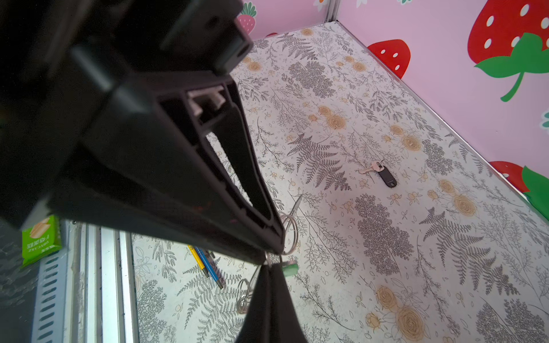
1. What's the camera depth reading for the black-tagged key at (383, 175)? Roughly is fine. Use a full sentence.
The distance from the camera to the black-tagged key at (383, 175) is 40cm.
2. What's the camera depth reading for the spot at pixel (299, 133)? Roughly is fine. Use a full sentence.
The distance from the camera to the spot at pixel (299, 133) is 45cm.
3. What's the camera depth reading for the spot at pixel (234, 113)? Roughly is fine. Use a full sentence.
The distance from the camera to the spot at pixel (234, 113) is 9cm.
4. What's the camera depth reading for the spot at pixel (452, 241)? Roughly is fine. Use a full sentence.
The distance from the camera to the spot at pixel (452, 241) is 34cm.
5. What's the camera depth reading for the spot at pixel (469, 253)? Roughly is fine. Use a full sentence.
The distance from the camera to the spot at pixel (469, 253) is 33cm.
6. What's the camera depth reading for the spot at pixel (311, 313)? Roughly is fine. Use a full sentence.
The distance from the camera to the spot at pixel (311, 313) is 29cm.
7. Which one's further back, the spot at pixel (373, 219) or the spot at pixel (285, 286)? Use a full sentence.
For the spot at pixel (373, 219) versus the spot at pixel (285, 286), the deeper object is the spot at pixel (373, 219).
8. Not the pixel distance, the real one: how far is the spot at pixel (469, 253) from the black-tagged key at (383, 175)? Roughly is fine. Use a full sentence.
Measured in 3D, the distance from the spot at pixel (469, 253) to the black-tagged key at (383, 175) is 18cm.
